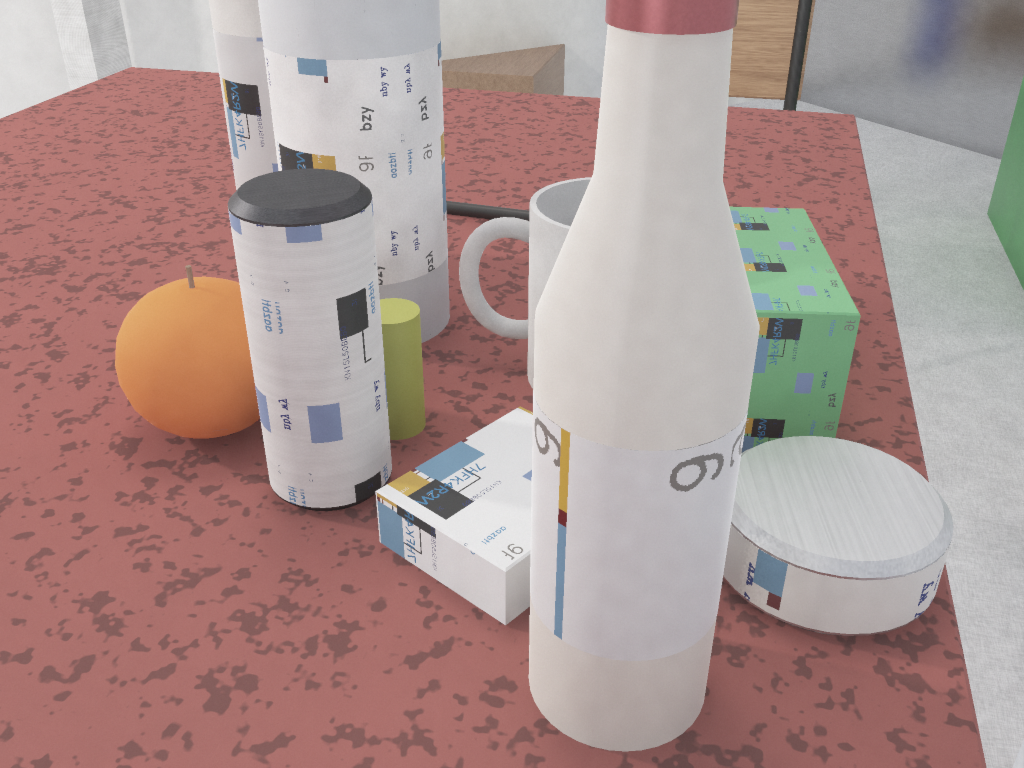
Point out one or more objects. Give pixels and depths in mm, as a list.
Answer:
- cylinder (403, 367): 440 mm

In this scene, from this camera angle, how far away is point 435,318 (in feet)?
1.781

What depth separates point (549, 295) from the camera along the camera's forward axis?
0.254 metres

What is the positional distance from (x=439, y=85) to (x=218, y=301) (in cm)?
16.0

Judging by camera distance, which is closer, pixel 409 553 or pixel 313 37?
pixel 409 553

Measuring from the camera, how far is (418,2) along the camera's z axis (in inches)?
17.94

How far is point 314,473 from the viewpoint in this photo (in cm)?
39.7

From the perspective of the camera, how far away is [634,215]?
9.11 inches

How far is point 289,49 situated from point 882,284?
38.0 centimetres

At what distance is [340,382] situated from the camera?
14.90 inches

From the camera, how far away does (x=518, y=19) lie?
351.4cm

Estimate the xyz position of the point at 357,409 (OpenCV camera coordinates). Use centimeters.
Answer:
(-6.2, 1.0, 38.9)

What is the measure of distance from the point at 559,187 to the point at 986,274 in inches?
102.57

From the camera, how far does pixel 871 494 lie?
1.198 feet

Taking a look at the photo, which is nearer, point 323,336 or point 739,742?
point 739,742

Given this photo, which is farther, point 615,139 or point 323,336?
point 323,336

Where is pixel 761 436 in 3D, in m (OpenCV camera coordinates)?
(0.113, 0.024, 0.440)

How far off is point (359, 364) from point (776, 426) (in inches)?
7.42
